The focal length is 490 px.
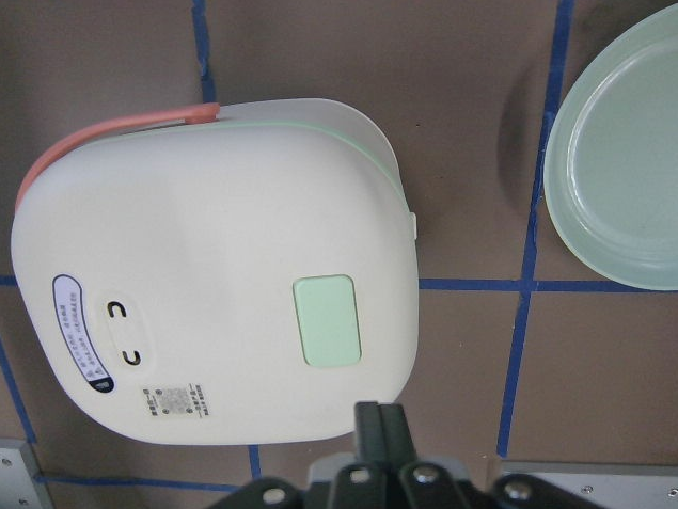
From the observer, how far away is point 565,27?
319 millimetres

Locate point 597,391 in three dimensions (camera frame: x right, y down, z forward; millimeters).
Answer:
(228, 121, 432)

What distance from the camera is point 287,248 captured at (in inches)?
7.85

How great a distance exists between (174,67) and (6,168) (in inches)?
6.70

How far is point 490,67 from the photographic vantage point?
33.4cm

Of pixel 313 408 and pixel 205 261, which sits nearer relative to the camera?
pixel 205 261

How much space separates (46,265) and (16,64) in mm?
239

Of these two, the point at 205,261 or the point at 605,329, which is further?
the point at 605,329

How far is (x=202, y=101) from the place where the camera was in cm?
36.3

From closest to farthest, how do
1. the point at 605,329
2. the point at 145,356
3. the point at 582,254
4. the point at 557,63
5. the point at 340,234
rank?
the point at 340,234
the point at 145,356
the point at 557,63
the point at 582,254
the point at 605,329

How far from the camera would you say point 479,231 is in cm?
38.2

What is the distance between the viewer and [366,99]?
1.152 ft

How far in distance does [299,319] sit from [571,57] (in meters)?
0.262

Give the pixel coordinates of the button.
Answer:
(327, 320)

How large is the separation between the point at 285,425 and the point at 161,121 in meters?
0.156

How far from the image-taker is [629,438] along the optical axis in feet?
1.474

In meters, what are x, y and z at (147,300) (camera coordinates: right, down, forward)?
(-0.082, 0.020, 0.214)

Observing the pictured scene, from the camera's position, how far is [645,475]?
45.6 cm
